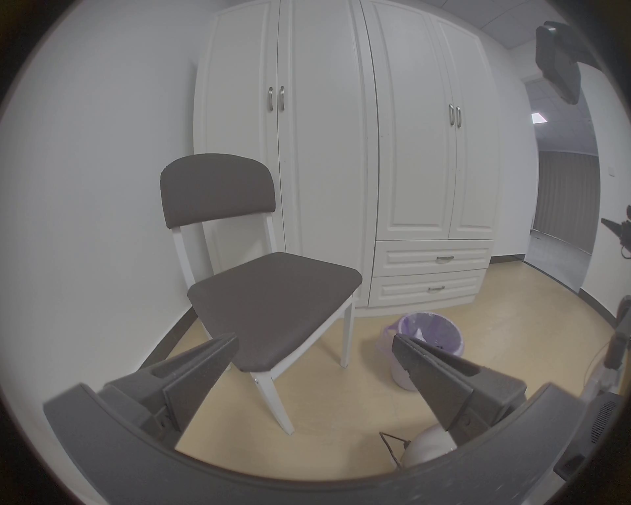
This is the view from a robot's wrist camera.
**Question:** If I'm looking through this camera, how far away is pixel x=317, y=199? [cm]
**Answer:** approx. 67.2 centimeters

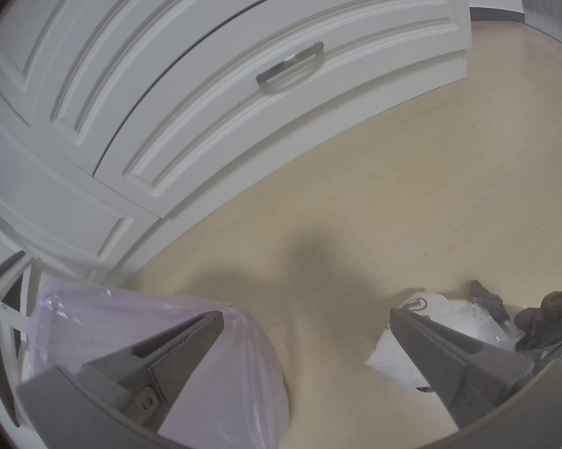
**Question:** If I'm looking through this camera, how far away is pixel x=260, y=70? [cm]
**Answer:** approx. 21.1 centimeters

